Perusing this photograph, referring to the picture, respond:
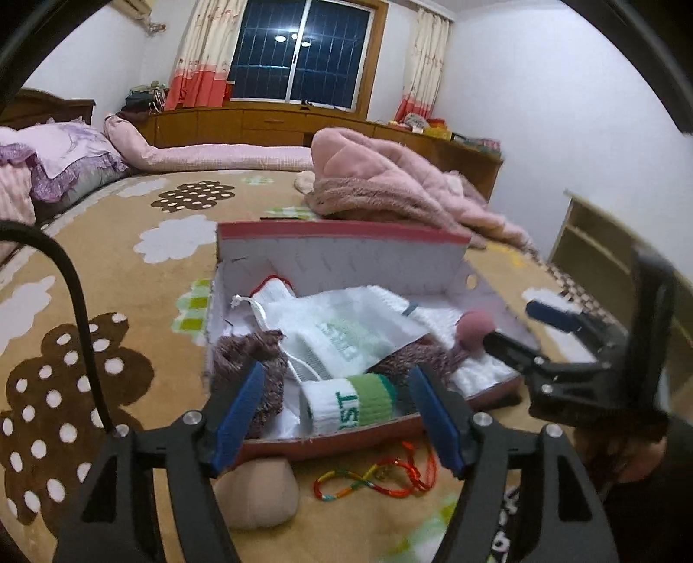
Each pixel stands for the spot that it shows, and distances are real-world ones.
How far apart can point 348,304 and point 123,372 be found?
207 mm

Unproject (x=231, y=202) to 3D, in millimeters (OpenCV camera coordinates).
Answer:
(-234, -213, 540)

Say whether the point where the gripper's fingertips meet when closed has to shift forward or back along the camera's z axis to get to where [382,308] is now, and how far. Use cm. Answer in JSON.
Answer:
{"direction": "forward", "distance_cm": 9.7}

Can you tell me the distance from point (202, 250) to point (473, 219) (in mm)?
601

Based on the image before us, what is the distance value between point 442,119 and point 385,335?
2.87 metres

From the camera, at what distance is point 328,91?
2.18 metres

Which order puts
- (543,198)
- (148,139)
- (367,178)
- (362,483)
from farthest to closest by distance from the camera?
1. (148,139)
2. (543,198)
3. (367,178)
4. (362,483)

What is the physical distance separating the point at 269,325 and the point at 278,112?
2.24 m

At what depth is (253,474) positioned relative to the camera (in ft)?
0.36

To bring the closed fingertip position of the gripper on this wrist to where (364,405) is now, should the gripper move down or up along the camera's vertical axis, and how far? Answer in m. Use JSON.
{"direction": "down", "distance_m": 0.026}

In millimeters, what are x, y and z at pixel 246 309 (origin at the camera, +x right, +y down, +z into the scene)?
(-89, 13, 256)

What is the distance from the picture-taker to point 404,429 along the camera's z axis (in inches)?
5.84

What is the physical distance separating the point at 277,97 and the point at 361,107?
0.87 metres

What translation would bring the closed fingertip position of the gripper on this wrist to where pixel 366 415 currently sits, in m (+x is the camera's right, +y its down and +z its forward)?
(0.018, 0.032, 0.006)

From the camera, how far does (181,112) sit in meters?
1.50

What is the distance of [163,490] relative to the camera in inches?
4.17

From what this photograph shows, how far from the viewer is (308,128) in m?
1.91

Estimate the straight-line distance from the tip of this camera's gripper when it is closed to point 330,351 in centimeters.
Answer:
5.3

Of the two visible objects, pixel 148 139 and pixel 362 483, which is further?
pixel 148 139

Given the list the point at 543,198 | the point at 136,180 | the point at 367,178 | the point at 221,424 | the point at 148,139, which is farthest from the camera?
the point at 148,139

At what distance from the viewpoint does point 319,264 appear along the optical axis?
258mm

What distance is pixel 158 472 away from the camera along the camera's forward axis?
0.11 metres

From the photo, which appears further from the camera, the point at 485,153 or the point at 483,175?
the point at 483,175

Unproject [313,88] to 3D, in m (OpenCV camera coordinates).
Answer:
(-0.222, -2.145, 2.115)

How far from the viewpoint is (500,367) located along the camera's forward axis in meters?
0.21

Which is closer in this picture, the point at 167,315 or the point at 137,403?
the point at 137,403

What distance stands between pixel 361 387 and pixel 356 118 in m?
2.68
